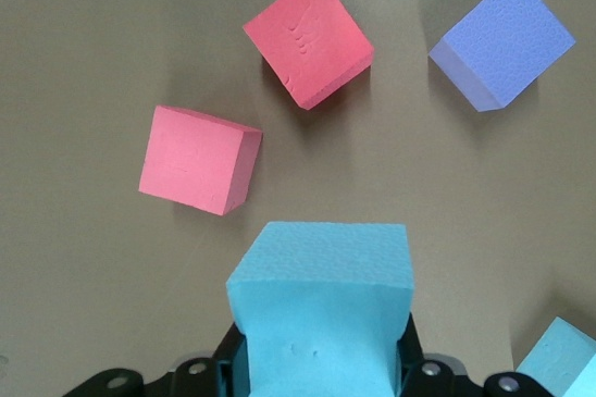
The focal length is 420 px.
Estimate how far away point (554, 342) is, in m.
0.34
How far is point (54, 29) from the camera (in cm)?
32.3
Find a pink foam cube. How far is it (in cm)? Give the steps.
Pixel: (306, 34)
Edges: (273, 68), (349, 13)
Size in the image = √((349 − 273)² + (68 − 13)²) = 94 px
Actual size ≈ 5.9 cm
Distance from the camera = focal length × actual size ÷ size in the image = 420 × 5.9 ÷ 94 = 26.4 cm
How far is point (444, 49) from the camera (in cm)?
27.9
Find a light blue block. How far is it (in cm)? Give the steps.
Pixel: (508, 39)
Edges: (471, 11), (533, 80)
Size in the image = √((533 − 471)² + (80 − 11)²) = 93 px
Actual size ≈ 5.8 cm
Distance from the camera = focal length × actual size ÷ size in the image = 420 × 5.8 ÷ 93 = 26.2 cm
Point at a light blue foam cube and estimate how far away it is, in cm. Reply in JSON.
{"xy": [593, 382], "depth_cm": 29.6}
